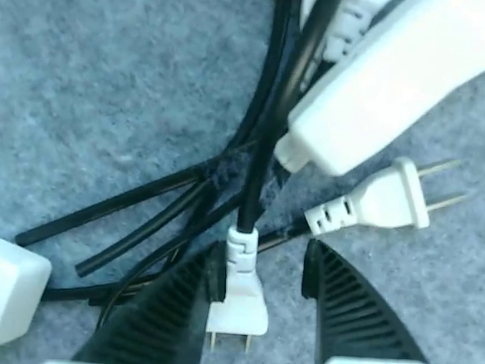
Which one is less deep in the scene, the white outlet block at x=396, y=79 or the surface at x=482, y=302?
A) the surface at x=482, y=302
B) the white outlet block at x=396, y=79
B
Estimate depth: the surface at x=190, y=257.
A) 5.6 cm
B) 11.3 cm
B
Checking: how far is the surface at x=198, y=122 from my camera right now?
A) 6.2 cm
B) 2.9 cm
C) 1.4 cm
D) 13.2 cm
D
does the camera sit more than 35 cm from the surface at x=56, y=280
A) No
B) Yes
A
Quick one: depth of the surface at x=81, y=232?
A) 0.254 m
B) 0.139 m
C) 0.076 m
B
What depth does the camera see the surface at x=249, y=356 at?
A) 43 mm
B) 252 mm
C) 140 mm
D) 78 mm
C
